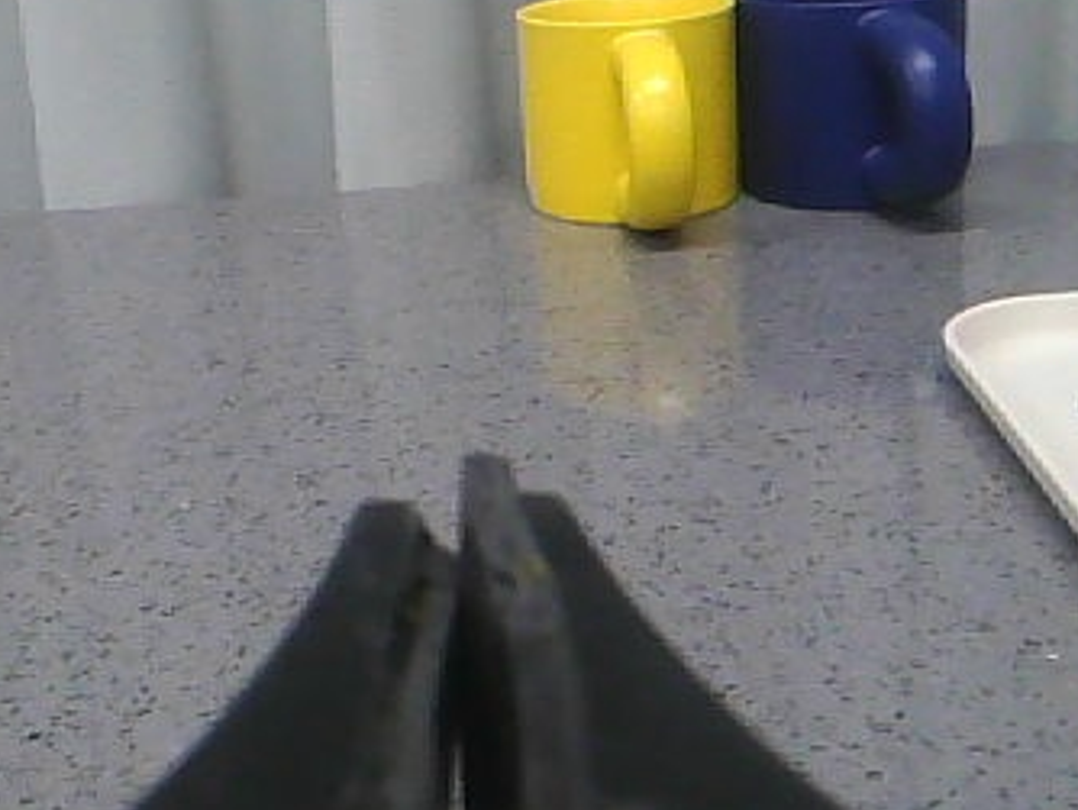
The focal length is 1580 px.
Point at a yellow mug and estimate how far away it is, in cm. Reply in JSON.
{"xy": [624, 69], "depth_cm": 58.8}
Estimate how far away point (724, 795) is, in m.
0.08
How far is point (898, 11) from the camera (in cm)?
58.4
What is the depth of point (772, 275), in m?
0.55
